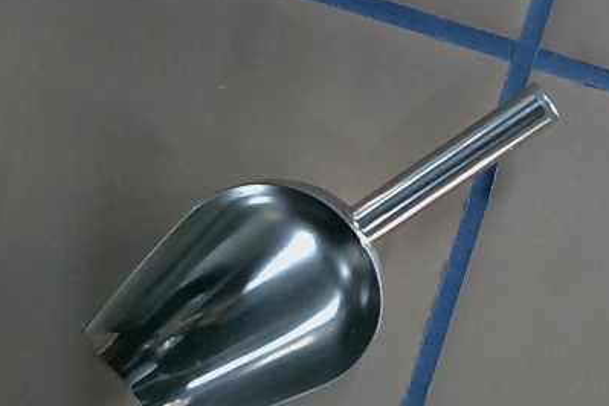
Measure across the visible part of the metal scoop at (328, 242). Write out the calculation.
Physical span ≈ 21.7 cm
Opposite edges: (136, 394), (506, 103)
Span in pixels = √((506 - 136)² + (394 - 103)²) = 471 px
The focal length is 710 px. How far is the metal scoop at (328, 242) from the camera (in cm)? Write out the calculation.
Distance = focal length · physical span / span in pixels = 710 · 21.7 / 471 = 32.7 cm
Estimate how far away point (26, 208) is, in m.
0.334
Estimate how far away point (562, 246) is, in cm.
34.3
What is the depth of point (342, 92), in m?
0.333
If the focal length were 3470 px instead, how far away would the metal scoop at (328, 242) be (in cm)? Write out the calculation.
Distance = focal length · physical span / span in pixels = 3470 · 21.7 / 471 = 159.9 cm
